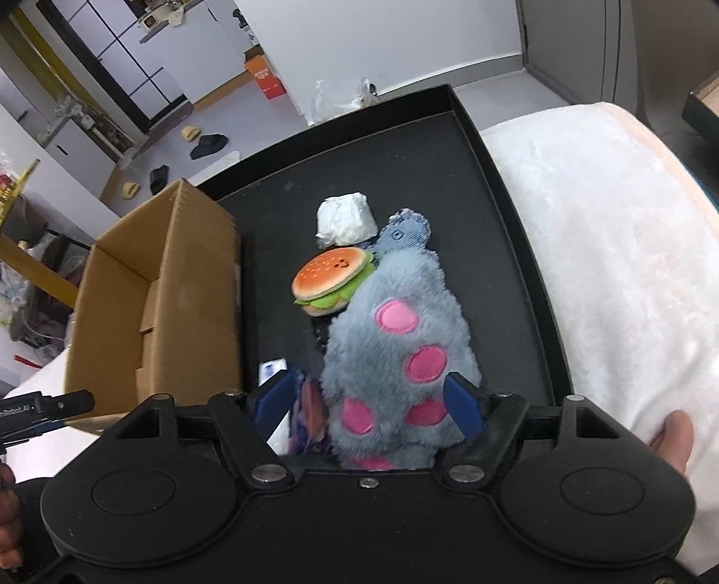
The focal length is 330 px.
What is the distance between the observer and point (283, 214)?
0.324 meters

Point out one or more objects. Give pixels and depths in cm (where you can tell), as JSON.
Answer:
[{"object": "burger plush", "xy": [330, 279], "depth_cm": 22.0}, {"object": "tray", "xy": [494, 202], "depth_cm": 24.9}, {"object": "colourful packet", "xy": [310, 413]}]

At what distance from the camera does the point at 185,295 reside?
207mm

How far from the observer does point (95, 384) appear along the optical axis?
0.230 m

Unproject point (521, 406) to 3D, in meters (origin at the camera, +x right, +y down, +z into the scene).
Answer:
(0.043, 0.031, 0.083)

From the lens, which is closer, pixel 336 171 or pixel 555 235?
pixel 555 235

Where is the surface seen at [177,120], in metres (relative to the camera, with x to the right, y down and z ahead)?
(-1.500, -1.381, 2.031)

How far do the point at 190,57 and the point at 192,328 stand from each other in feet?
7.725

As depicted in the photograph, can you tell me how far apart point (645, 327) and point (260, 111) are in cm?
182.4

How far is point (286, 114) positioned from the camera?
1.373 meters

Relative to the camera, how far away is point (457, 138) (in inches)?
11.29

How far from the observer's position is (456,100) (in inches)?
10.69

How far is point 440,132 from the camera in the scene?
0.295 meters

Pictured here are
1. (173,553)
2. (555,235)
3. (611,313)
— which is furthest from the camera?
(555,235)

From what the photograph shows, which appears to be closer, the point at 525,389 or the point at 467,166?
the point at 525,389

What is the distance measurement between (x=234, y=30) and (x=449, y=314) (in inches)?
92.48

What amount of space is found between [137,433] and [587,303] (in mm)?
238

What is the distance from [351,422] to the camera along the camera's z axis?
150 millimetres
